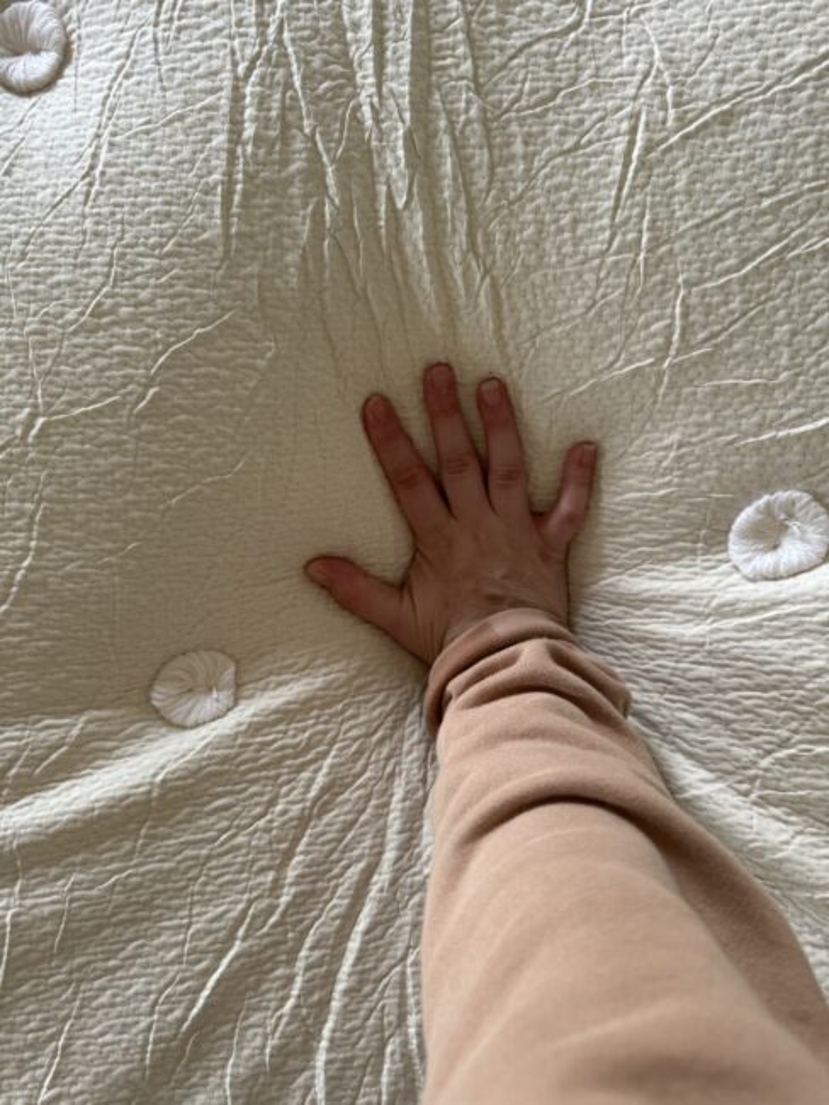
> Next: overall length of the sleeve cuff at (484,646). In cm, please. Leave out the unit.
9.3
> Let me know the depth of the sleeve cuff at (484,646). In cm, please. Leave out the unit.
95.8
